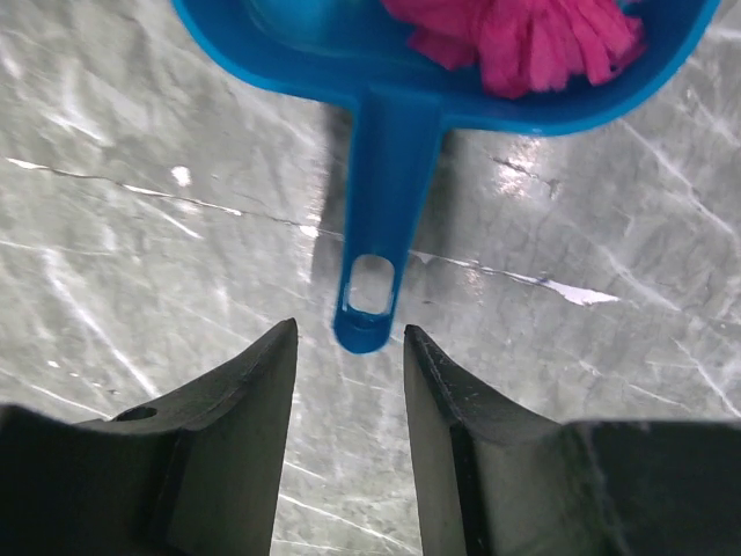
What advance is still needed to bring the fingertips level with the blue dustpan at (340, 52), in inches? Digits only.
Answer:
1.7
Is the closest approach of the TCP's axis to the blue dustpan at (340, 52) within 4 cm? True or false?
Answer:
false
